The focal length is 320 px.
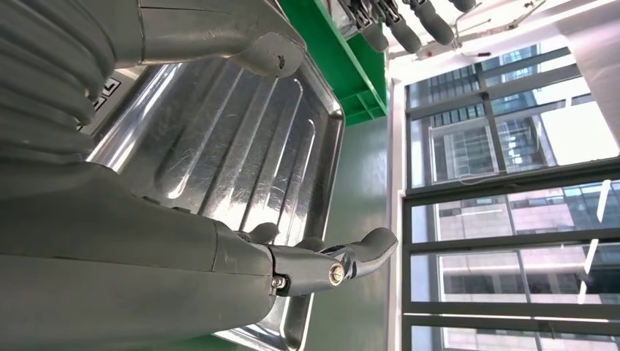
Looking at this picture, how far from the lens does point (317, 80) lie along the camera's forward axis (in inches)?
15.60

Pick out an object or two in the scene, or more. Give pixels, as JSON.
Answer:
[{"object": "tray", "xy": [242, 139]}]
